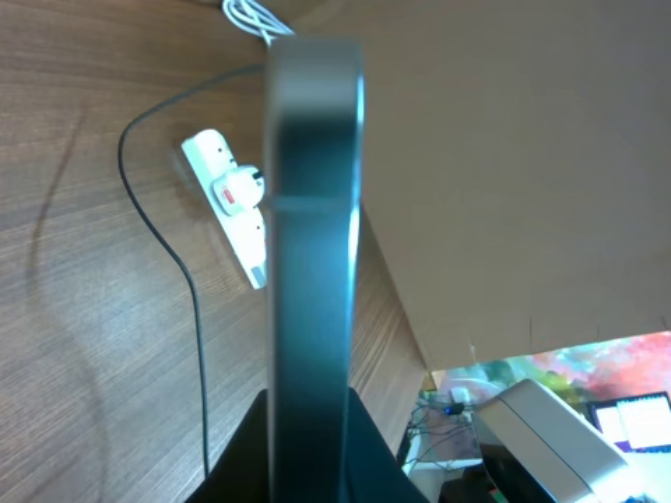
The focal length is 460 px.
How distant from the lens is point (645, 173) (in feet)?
2.453

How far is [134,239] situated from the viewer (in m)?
0.438

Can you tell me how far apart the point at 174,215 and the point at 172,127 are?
114 millimetres

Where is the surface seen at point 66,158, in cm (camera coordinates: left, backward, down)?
(24.5, -39.6, -8.5)

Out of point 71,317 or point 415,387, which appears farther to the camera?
point 415,387

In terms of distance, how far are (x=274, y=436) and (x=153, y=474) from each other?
1.314ft

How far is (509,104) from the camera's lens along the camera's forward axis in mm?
782

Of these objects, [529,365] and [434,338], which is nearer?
[434,338]

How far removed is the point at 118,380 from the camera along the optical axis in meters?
0.382

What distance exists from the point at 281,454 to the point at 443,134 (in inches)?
32.94

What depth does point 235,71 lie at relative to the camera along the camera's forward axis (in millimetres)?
666

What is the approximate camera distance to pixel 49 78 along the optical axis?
0.402 meters

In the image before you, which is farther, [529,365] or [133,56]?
[529,365]

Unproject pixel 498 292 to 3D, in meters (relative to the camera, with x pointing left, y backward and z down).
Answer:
(-0.314, -0.898, 0.080)

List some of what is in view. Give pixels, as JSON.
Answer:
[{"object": "black cable", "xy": [195, 303]}]

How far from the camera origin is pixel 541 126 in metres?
0.776

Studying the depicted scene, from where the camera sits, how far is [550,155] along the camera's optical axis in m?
0.786

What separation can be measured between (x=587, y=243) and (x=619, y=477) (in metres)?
0.782
